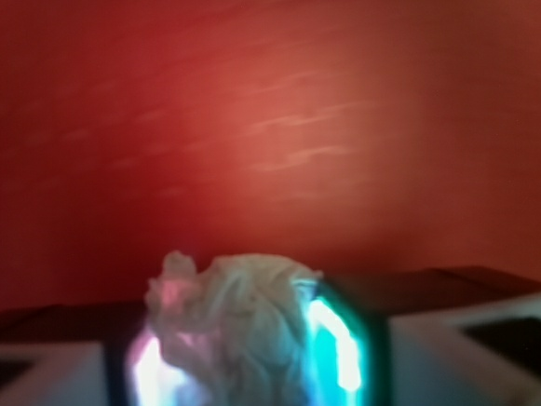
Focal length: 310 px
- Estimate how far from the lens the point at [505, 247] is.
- Its depth is about 8.8 centimetres.
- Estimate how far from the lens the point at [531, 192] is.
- Its depth is about 8.8 centimetres.
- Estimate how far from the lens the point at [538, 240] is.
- Its depth is about 9.0 centimetres.
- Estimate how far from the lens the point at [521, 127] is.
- Its depth is about 8.6 centimetres.
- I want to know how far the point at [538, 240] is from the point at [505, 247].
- The distance is about 1.3 centimetres.
